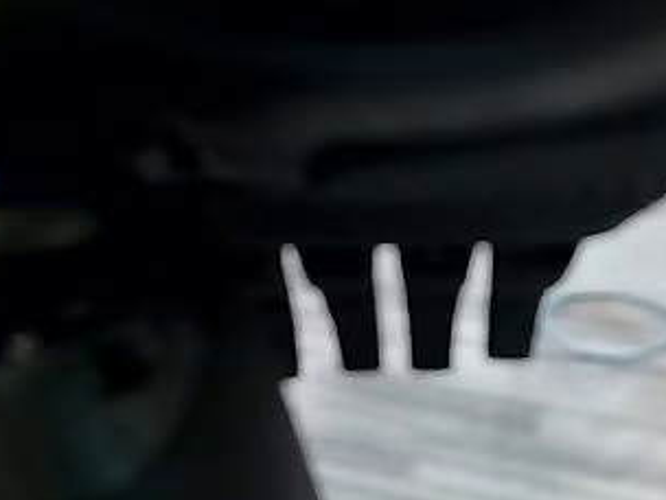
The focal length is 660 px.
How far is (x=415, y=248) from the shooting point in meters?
0.091

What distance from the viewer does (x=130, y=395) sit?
0.073m

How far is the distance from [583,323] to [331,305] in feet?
1.762

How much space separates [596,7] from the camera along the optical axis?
56 millimetres

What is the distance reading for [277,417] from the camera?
9.7 cm

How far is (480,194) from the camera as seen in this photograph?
0.227 feet

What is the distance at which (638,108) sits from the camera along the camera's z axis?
60 millimetres

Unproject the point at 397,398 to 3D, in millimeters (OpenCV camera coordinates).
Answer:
(59, 133, 591)

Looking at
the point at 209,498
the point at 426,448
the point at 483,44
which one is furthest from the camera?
the point at 426,448

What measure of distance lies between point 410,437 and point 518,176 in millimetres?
530

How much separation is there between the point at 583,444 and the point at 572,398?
1.71 inches

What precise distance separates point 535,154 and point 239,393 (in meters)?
0.048

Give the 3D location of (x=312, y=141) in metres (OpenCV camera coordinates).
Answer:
(-0.002, -0.010, 0.067)

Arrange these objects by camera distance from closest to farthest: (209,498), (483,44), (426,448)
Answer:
(483,44)
(209,498)
(426,448)

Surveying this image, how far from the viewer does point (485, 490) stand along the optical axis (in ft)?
1.709

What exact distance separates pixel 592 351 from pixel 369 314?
1.694 ft

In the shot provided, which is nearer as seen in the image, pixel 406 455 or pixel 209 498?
pixel 209 498

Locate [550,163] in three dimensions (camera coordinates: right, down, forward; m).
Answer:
(0.022, -0.009, 0.065)

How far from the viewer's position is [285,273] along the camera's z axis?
9.8cm

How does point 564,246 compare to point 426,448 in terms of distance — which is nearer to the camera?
point 564,246

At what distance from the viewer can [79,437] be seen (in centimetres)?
7.2

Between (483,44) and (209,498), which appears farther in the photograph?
(209,498)
